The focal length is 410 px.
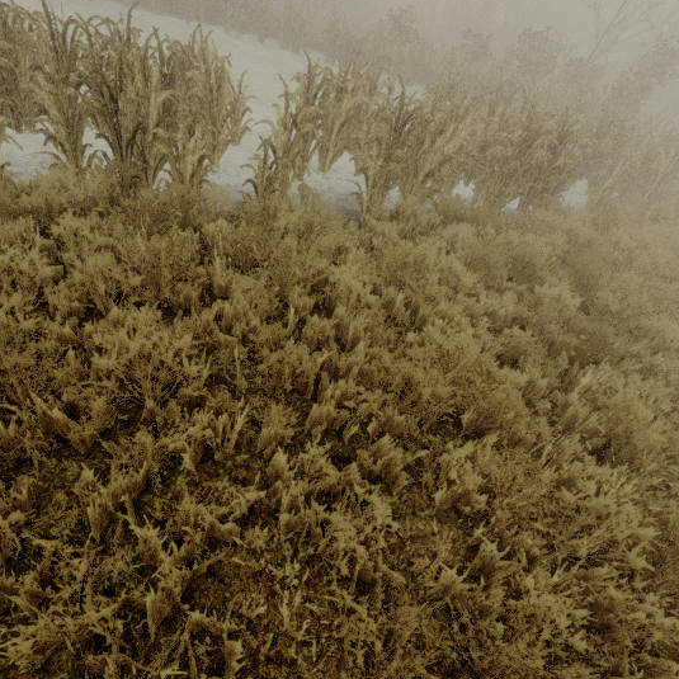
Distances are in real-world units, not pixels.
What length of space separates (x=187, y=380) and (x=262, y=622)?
6.38ft

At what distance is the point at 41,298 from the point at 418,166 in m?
5.63

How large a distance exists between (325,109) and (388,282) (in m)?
4.25

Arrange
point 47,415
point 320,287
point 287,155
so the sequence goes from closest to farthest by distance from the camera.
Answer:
point 47,415 → point 320,287 → point 287,155

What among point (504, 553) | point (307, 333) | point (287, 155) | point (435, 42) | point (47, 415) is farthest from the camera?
point (435, 42)

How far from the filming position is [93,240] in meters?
4.05

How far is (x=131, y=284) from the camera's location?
11.9 ft

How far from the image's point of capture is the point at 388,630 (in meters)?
2.39

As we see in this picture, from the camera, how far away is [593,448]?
3.93 metres

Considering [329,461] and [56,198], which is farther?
[56,198]

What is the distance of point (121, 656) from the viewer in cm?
187

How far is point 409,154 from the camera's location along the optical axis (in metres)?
6.70

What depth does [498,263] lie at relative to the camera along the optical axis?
5.97 meters

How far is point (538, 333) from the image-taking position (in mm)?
5263

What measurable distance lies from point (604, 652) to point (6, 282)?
5.24 metres

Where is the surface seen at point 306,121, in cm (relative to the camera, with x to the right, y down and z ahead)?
(-58, -377, 696)

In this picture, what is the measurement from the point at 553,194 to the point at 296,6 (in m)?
15.7

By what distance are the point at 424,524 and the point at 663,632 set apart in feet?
5.15

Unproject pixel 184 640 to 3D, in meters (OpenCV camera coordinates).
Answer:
(-0.81, 1.57, 2.10)

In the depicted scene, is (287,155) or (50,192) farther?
(287,155)

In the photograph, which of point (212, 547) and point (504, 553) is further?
point (504, 553)

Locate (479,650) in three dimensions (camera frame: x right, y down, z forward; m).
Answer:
(0.74, 1.66, 2.22)

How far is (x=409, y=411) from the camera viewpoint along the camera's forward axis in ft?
11.6
